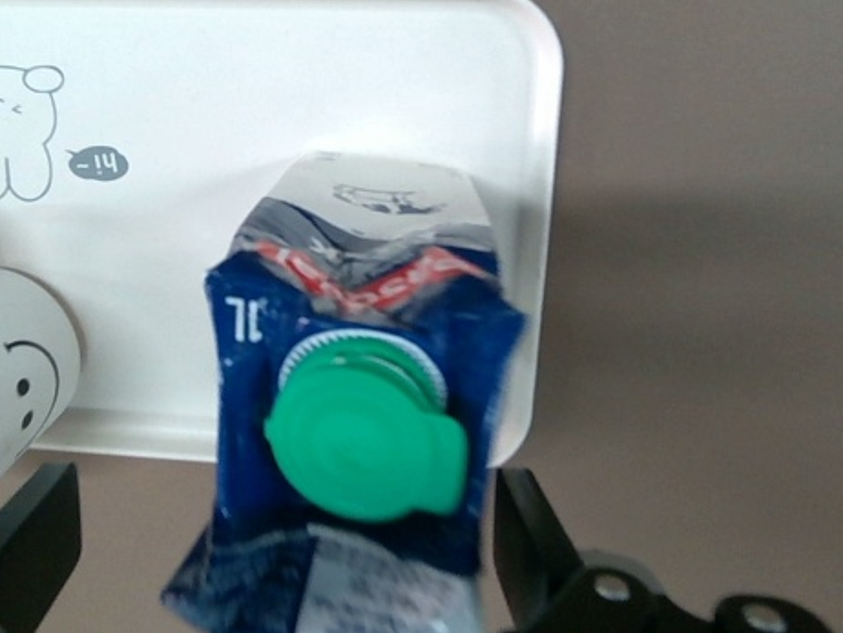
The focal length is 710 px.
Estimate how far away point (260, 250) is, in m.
0.153
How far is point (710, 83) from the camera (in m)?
0.296
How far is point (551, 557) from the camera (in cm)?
11.5
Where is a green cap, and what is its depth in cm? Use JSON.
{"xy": [365, 444], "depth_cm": 12.6}
